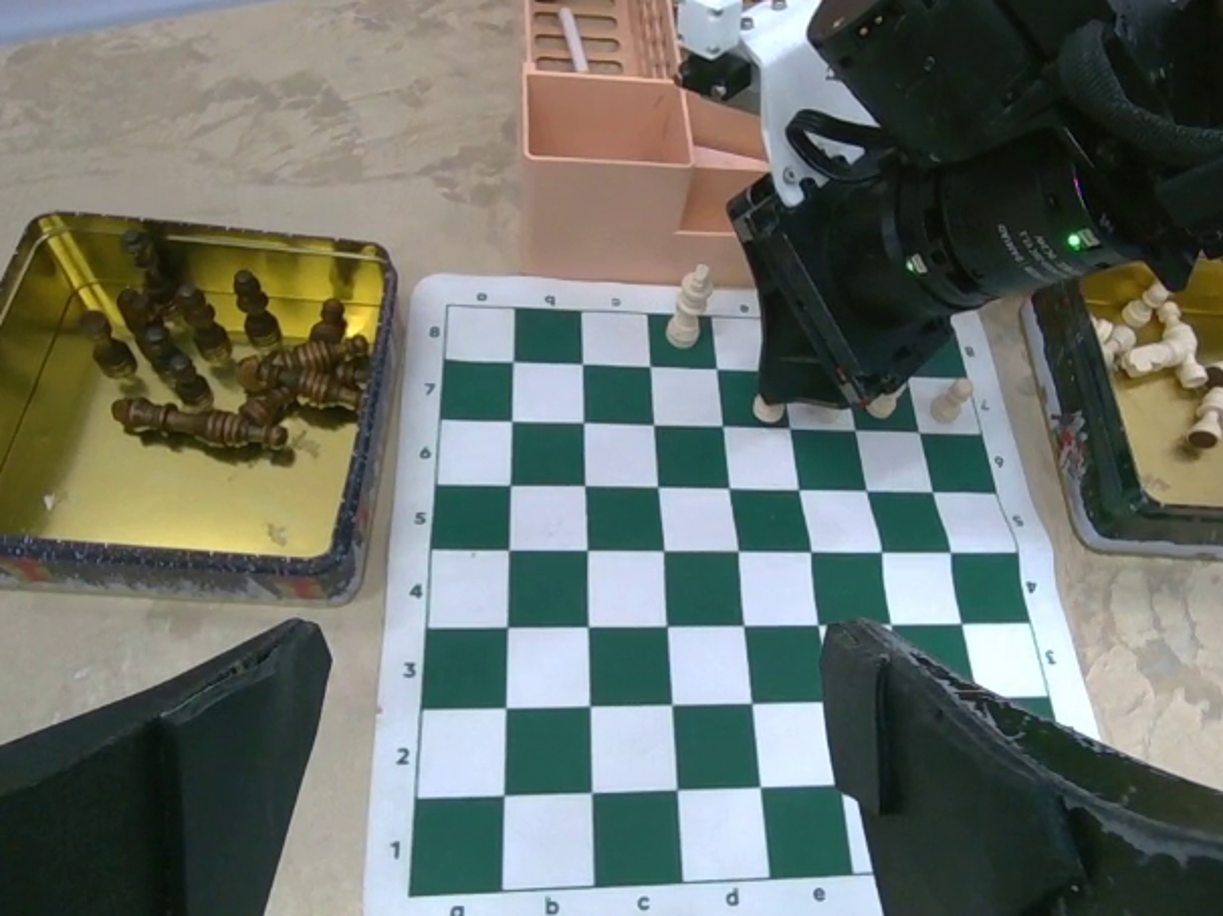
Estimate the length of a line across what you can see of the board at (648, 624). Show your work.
Actual size ≈ 33.2 cm
Endpoints: (386, 609), (1071, 649)
Size in pixels = √((1071 − 386)² + (649 − 609)²) = 686 px
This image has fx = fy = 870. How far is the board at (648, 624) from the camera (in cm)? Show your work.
Depth = focal length × actual size ÷ size in pixels = 870 × 33.2 ÷ 686 = 42.1 cm
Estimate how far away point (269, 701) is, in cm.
12.2
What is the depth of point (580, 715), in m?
0.38
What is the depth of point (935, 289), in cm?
30.2
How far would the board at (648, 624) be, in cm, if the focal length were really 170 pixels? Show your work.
Depth = focal length × actual size ÷ size in pixels = 170 × 33.2 ÷ 686 = 8.2 cm
